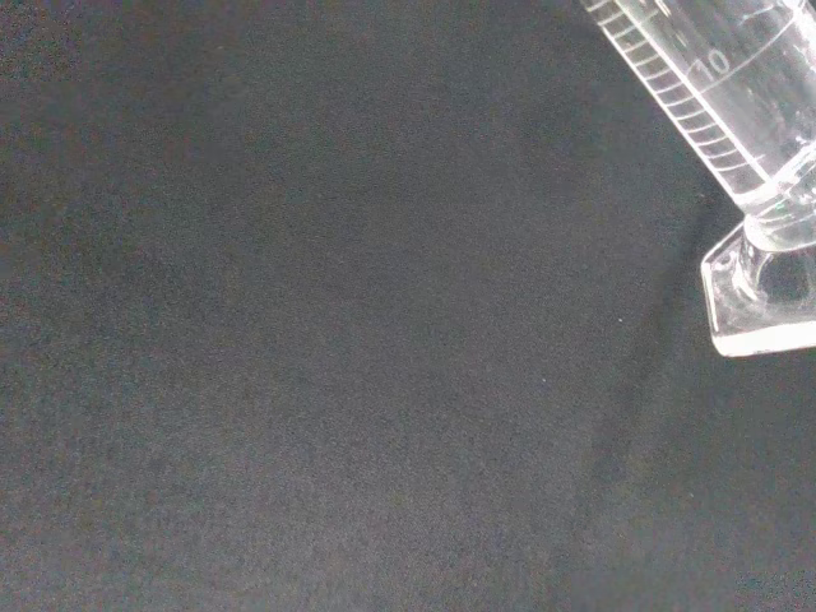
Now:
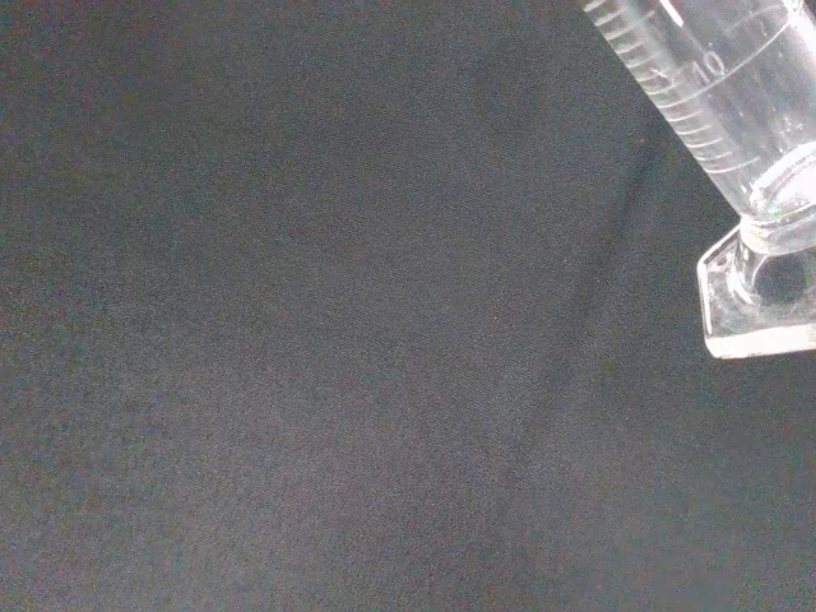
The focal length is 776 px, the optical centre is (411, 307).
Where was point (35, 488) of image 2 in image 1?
[53, 550]
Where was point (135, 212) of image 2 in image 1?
[170, 262]
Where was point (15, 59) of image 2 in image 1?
[57, 108]
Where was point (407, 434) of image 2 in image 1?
[447, 504]
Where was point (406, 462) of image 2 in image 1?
[446, 535]
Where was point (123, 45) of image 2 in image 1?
[164, 95]
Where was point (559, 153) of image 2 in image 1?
[612, 207]
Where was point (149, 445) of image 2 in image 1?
[173, 507]
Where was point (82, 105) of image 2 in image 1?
[121, 154]
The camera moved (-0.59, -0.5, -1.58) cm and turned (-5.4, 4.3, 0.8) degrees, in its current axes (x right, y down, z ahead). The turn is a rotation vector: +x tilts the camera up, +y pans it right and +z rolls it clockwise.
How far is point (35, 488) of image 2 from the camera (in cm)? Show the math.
Match in image 1: (53, 550)
Lens distortion: small
Corrected for the turn = (53, 550) rotated by (5.4, -4.3, -0.8) degrees = (-7, 485)
Shift in x = -7 − 35 = -42 px
Pixels from centre = -7 − 411 = -418 px
Depth = (focal length × move right − pixels from centre × move ahead) ÷ shift = (776 × (-0.59) − (-418) × (-1.58)) ÷ (-42) = (-457.84 − 660.44) ÷ (-42) = -1118.28 ÷ (-42) = 26.6 cm
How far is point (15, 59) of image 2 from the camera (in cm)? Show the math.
Match in image 1: (57, 108)
Lens distortion: small
Corrected for the turn = (57, 108) rotated by (5.4, -4.3, -0.8) degrees = (-32, 24)
Shift in x = -32 − 15 = -47 px
Pixels from centre = -32 − 411 = -443 px
Depth = (focal length × move right − pixels from centre × move ahead) ÷ shift = (776 × (-0.59) − (-443) × (-1.58)) ÷ (-47) = (-457.84 − 699.94) ÷ (-47) = -1157.78 ÷ (-47) = 24.6 cm
